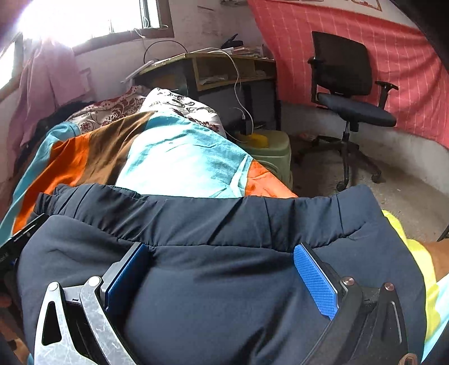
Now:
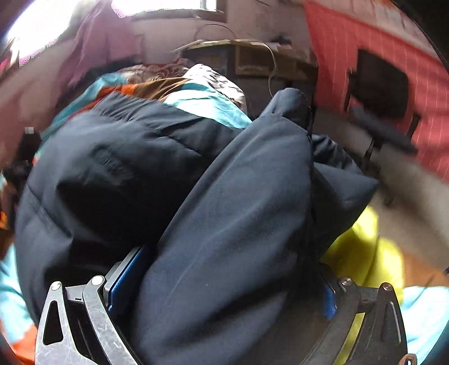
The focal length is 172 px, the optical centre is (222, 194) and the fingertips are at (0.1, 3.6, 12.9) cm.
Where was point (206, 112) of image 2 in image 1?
[189, 157]
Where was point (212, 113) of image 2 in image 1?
[198, 156]
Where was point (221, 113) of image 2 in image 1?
[207, 151]
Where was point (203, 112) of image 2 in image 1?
[185, 156]
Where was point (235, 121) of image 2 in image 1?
[226, 157]
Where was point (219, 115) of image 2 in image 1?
[206, 156]
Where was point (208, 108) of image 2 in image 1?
[189, 149]
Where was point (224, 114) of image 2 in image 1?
[211, 152]
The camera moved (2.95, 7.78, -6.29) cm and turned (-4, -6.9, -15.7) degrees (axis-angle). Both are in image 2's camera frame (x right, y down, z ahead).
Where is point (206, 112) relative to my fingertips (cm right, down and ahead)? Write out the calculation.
Match in image 1: (189, 157)
Lens distortion: too large to triangulate
Estimated depth ~ 29.5 cm
Right of the camera ~ -3.0 cm
Down from the camera ~ -15.2 cm
Offset = (right, down, depth) - fingertips = (-3.0, -15.2, 29.5) - (0.1, 3.6, 12.9) = (-3.1, -18.8, 16.6) cm
Between the fingers? no
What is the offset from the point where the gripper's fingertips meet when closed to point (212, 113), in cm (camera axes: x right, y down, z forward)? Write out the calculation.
Match in image 1: (198, 156)
Lens distortion: too large to triangulate
Estimated depth ~ 29.7 cm
Right of the camera ~ -1.7 cm
Down from the camera ~ -15.1 cm
Offset = (right, down, depth) - fingertips = (-1.7, -15.1, 29.7) - (0.1, 3.6, 12.9) = (-1.8, -18.7, 16.8) cm
Between the fingers? no
